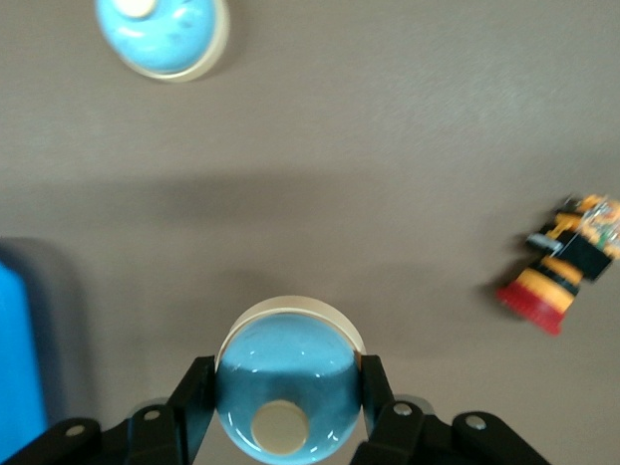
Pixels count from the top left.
Input: the bell located at column 287, row 390 or the point at column 568, row 178 nearer to camera
Tell me briefly.
Output: The bell located at column 287, row 390 is closest.
